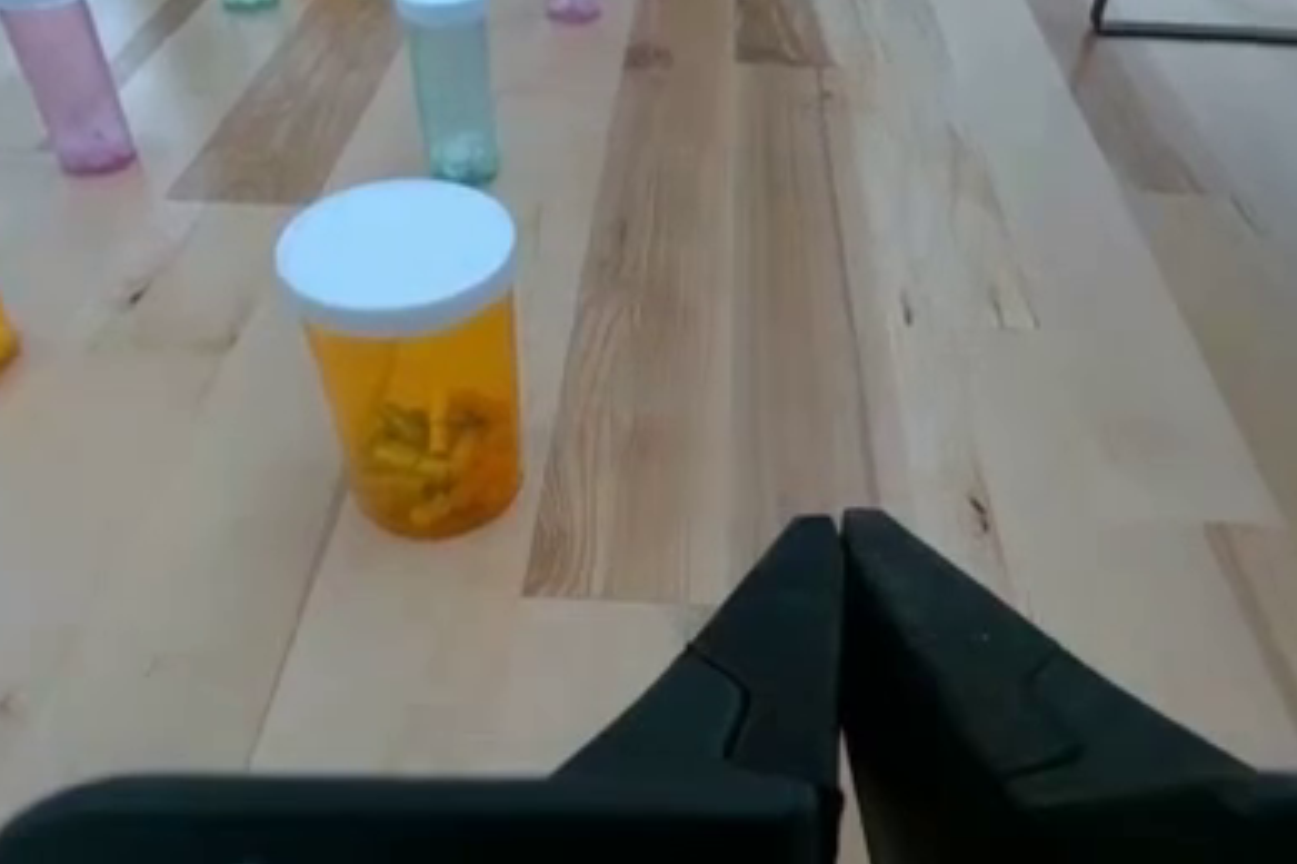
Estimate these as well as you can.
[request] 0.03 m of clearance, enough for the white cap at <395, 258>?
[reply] No.
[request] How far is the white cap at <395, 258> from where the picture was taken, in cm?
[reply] Around 20.4 cm.
